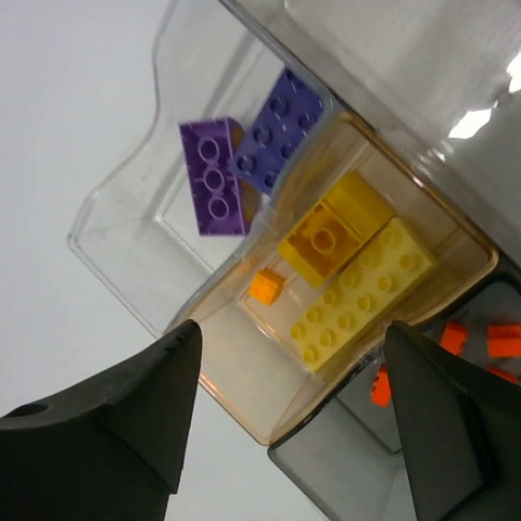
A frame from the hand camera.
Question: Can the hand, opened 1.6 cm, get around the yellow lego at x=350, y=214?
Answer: No.

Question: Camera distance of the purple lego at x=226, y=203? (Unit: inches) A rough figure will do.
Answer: About 9 in.

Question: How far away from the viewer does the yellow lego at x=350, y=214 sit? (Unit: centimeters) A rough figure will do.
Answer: About 21 cm.

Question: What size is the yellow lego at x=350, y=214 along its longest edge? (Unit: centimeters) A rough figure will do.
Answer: About 6 cm.

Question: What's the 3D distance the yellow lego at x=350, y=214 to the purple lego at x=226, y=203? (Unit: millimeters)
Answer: About 70 mm.

